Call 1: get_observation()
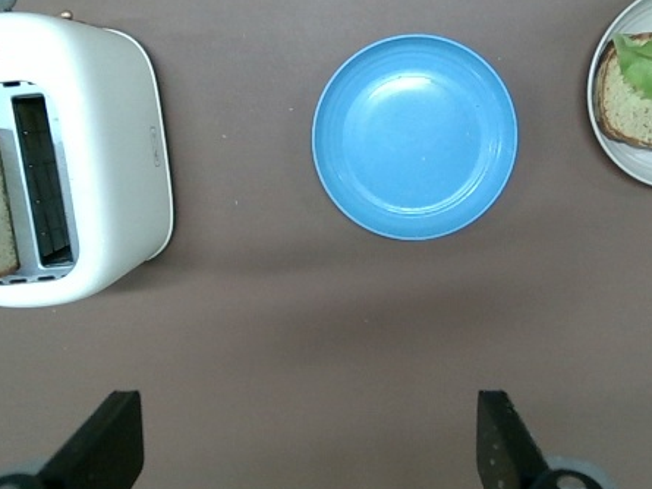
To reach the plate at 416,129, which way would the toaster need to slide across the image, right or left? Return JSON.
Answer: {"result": "right"}
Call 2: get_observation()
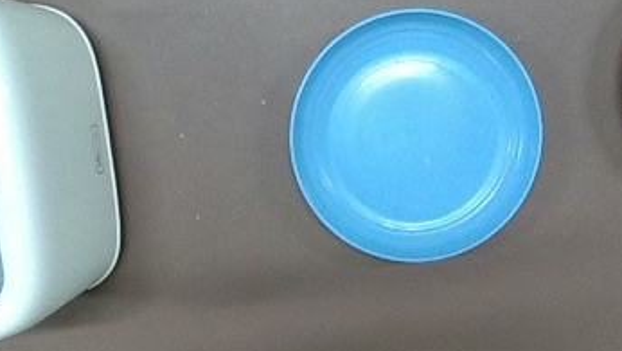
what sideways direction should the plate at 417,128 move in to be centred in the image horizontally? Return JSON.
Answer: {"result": "left"}
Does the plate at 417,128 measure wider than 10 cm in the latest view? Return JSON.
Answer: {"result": true}
